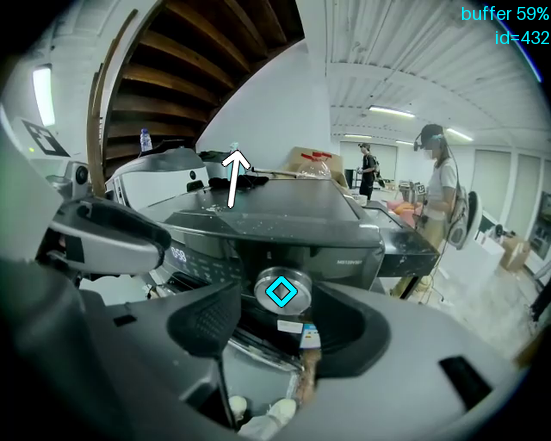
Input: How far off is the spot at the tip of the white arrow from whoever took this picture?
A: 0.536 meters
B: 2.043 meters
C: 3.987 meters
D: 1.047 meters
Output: A: 0.536 meters
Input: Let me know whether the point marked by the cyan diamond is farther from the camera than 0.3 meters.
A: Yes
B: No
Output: B: No
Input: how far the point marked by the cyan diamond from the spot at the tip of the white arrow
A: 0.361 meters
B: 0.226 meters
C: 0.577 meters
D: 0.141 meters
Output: C: 0.577 meters
